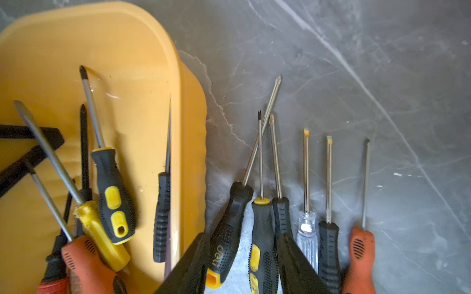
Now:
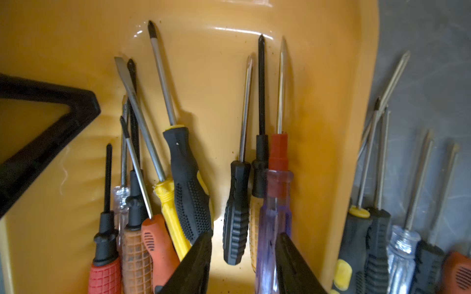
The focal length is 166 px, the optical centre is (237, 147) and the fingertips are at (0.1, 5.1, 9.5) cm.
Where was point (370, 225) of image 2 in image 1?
[271, 210]
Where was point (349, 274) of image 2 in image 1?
[258, 255]
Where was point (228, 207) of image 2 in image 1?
[156, 212]
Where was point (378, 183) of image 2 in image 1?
[276, 177]
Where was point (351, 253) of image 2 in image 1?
[258, 237]
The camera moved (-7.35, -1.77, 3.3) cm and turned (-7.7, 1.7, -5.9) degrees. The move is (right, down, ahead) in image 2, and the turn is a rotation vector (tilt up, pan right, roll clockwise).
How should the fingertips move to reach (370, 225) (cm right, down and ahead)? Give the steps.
Match in image 1: (271, 210)
Lens distortion: small
Without the rotation = (271, 210) rotated by (7.7, -1.7, 5.9) degrees = (259, 188)
Parallax in x = 259 - 370 = -111 px
Pixels from centre = 259 - 237 = 22 px
Depth = (focal length · move right - pixels from centre · move ahead) / parallax = (166 · (-7.35) - 22 · 3.3) / (-111) = (-1220.1 - 72.6) / (-111) = -1292.7 / (-111) = 11.6 cm
Right of the camera ≈ 9.3 cm
Down from the camera ≈ 5.1 cm
From the fingertips = (right, down, depth) - fingertips = (9.3, 5.1, 11.6) - (0.1, 5.1, 9.5) = (9.2, 0.0, 2.1) cm
Between the fingers? no
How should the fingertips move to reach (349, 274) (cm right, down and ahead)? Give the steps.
Match in image 1: (258, 255)
Lens distortion: small
Without the rotation = (258, 255) rotated by (7.7, -1.7, 5.9) degrees = (242, 227)
Parallax in x = 242 - 349 = -107 px
Pixels from centre = 242 - 237 = 5 px
Depth = (focal length · move right - pixels from centre · move ahead) / parallax = (166 · (-7.35) - 5 · 3.3) / (-107) = (-1220.1 - 16.5) / (-107) = -1236.6 / (-107) = 11.6 cm
Right of the camera ≈ 7.8 cm
Down from the camera ≈ 8.3 cm
From the fingertips = (right, down, depth) - fingertips = (7.8, 8.3, 11.6) - (0.1, 5.1, 9.5) = (7.7, 3.2, 2.1) cm
Between the fingers? no
